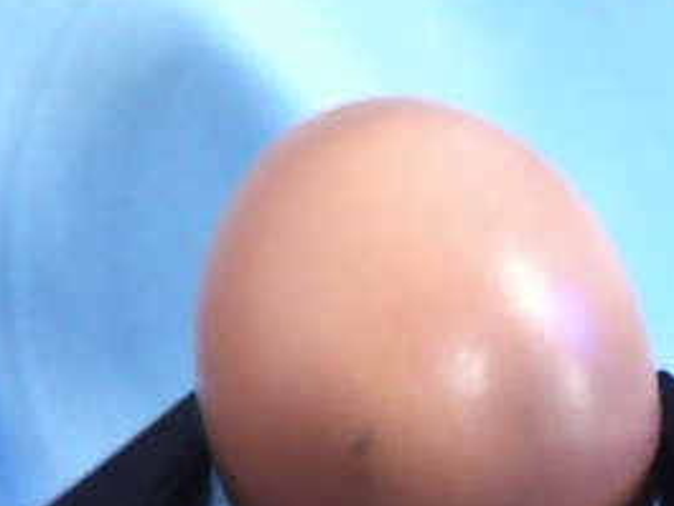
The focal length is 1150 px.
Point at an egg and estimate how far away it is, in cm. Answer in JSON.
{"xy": [431, 395], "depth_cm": 8.9}
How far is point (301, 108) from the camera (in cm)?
20.6
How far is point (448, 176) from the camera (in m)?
0.099
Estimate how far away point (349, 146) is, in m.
0.102
